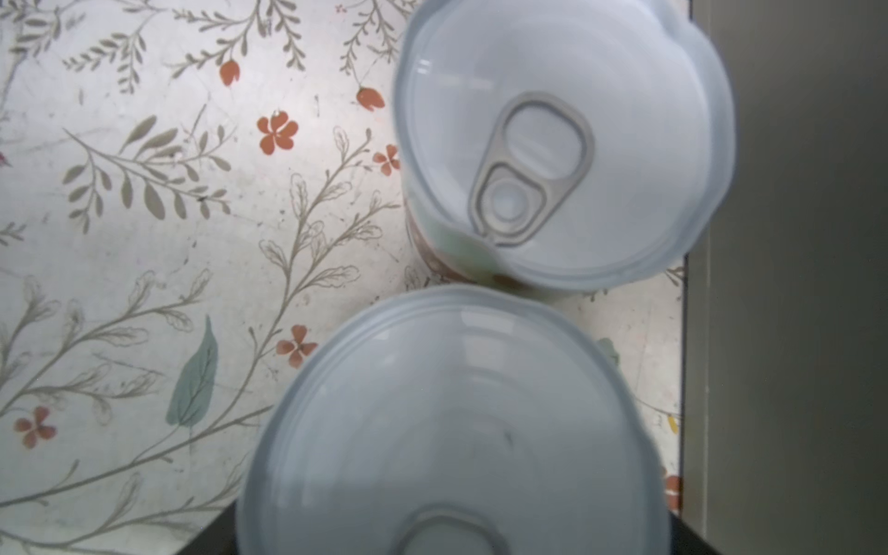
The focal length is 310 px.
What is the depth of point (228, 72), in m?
0.13
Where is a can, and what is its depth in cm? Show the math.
Position in the image: (565, 105)
Opposite edges: (400, 146), (734, 146)
Size in pixels = 734 - 400 = 334 px
Real size ~ 7.2 cm
Depth = focal length * real size / size in pixels = 310 * 7.2 / 334 = 6.7 cm
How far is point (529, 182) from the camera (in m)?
0.07
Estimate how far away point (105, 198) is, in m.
0.12
